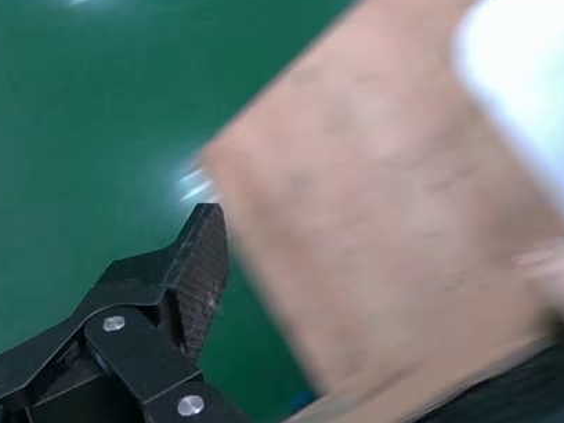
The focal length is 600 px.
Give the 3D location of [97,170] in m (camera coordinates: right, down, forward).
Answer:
(-0.151, -0.035, 0.528)

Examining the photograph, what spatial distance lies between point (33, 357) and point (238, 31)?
0.431 metres

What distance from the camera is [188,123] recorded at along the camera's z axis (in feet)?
1.678

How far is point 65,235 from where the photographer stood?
20.85 inches

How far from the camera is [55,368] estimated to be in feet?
0.355

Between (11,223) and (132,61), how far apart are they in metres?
0.170

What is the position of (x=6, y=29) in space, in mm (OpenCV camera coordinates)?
(-240, -161, 563)

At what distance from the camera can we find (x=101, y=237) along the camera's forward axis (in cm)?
52.1

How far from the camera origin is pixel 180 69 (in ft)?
1.693

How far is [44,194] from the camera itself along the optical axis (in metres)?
0.540

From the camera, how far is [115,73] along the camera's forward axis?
0.530 metres

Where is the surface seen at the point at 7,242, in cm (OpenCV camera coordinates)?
(-22.6, 2.5, 54.2)

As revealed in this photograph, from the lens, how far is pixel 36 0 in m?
0.555

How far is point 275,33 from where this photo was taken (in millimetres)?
491

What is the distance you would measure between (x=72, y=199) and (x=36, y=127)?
0.236 feet

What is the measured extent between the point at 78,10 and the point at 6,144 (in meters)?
0.131
